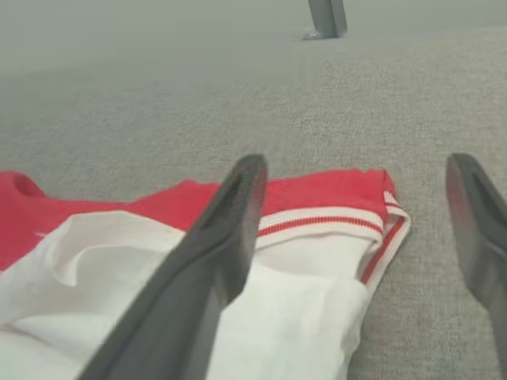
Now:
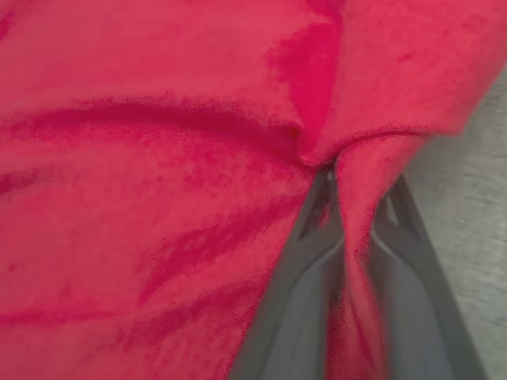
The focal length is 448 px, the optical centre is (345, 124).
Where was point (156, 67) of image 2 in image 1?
[22, 248]
